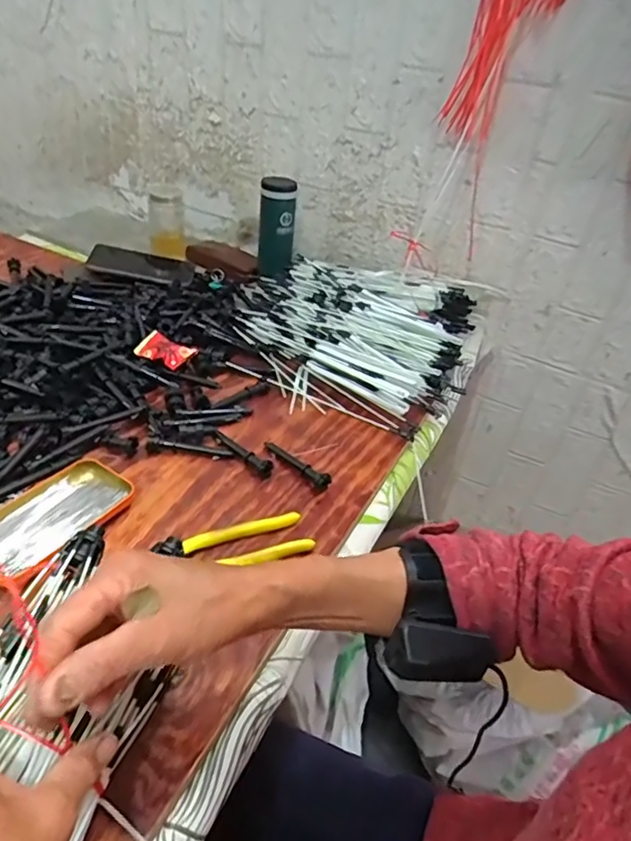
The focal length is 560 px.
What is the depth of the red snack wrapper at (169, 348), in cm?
74.0
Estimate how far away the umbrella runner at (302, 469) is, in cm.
62.4
